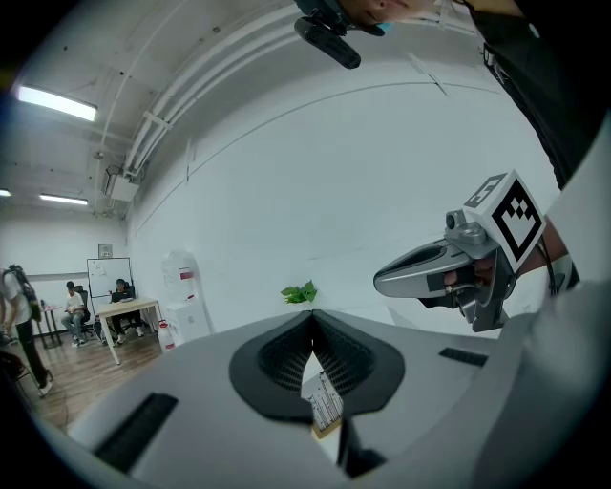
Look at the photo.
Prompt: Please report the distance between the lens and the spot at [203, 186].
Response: 105.4 cm

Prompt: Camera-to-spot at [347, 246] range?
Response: 71.2 cm

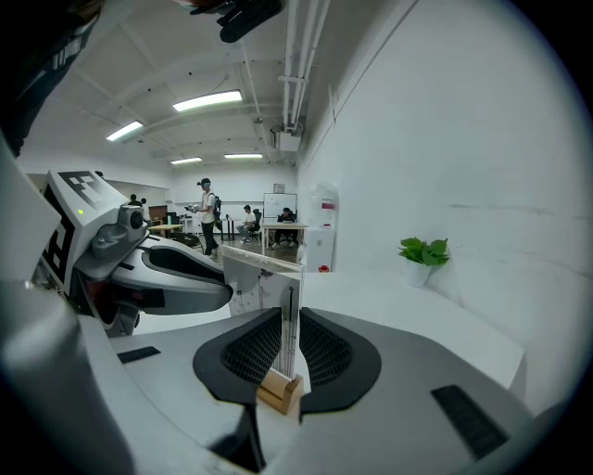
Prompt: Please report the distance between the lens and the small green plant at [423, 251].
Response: 34.7 cm

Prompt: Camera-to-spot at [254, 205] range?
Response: 441.1 cm

